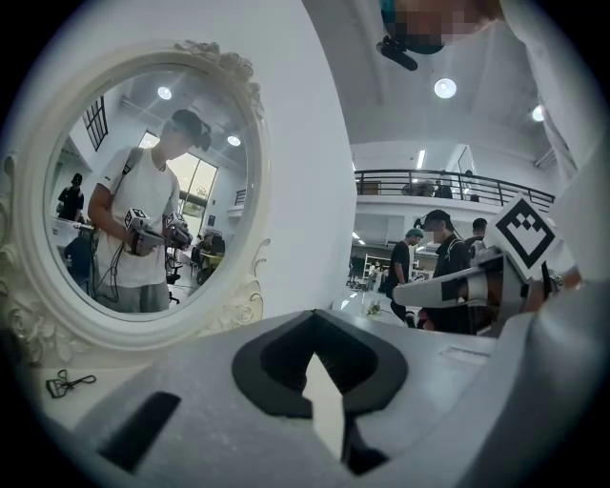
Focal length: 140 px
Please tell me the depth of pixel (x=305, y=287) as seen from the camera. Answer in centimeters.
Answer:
About 75.3 cm.
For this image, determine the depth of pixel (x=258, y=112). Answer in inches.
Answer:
That's 12.2 in.
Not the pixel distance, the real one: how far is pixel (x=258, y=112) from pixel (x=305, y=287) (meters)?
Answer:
Approximately 0.761 m.
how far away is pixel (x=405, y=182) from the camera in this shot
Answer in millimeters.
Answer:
Maybe 2932 mm.
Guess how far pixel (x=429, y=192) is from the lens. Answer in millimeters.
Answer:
Close to 2615 mm.
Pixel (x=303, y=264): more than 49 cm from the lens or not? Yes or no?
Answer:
Yes.
